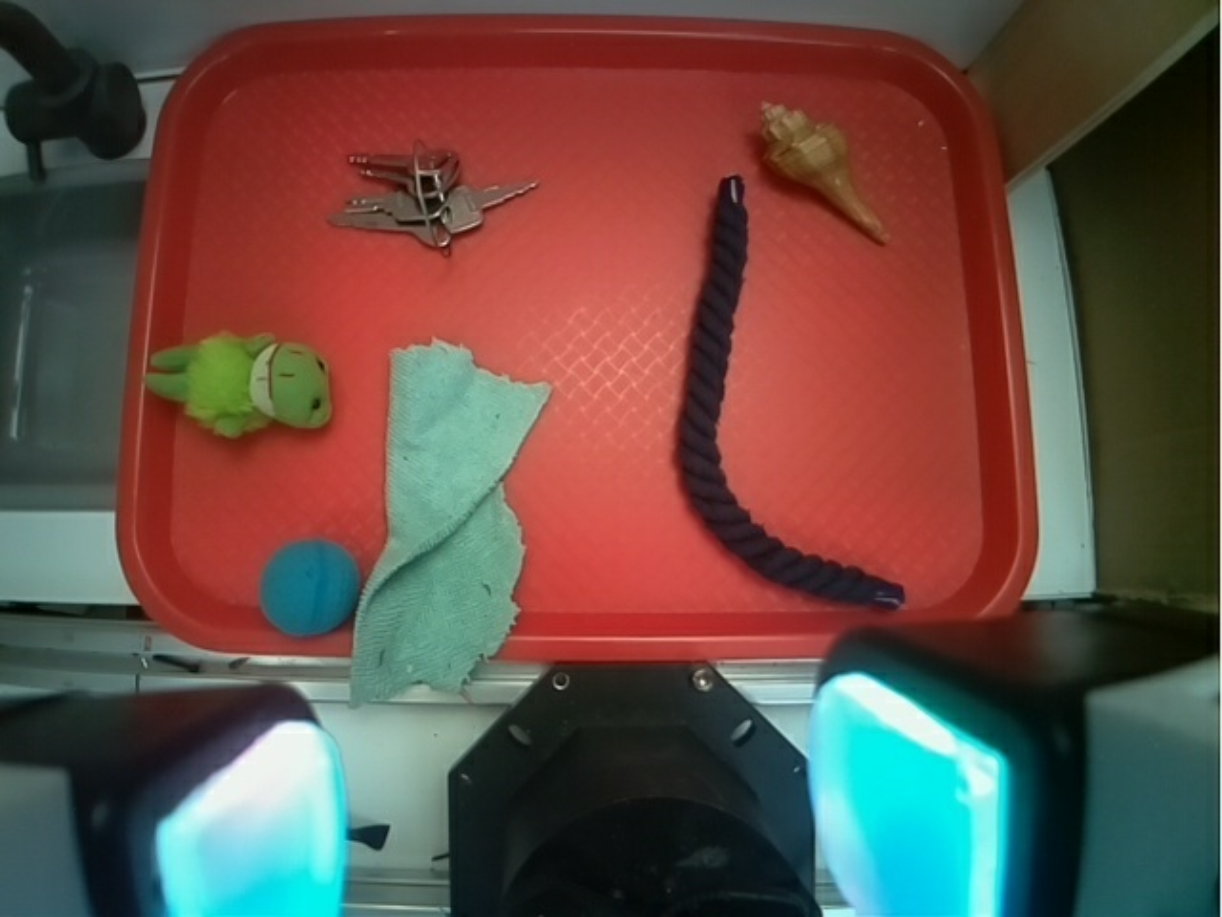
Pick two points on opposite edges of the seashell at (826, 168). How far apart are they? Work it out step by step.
Physical size ≈ 2.3 cm
Edge pixels: (813, 188), (845, 143)
Apparent size = √((845 − 813)² + (188 − 143)²) = 55 px
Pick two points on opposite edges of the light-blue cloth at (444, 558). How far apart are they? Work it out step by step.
Physical size ≈ 13.7 cm
Edge pixels: (427, 685), (473, 361)
Apparent size = √((473 − 427)² + (685 − 361)²) = 327 px
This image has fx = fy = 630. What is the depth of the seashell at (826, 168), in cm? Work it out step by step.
Distance from the camera = focal length × physical size ÷ apparent size = 630 × 2.3 ÷ 55 = 26.3 cm
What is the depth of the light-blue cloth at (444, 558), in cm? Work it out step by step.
Distance from the camera = focal length × physical size ÷ apparent size = 630 × 13.7 ÷ 327 = 26.4 cm
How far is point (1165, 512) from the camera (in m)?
0.244
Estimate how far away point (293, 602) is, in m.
0.243
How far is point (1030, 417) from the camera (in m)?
0.269
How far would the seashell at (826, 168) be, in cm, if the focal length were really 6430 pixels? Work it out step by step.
Distance from the camera = focal length × physical size ÷ apparent size = 6430 × 2.3 ÷ 55 = 268.9 cm
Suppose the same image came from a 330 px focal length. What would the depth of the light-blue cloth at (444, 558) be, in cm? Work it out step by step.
Distance from the camera = focal length × physical size ÷ apparent size = 330 × 13.7 ÷ 327 = 13.8 cm
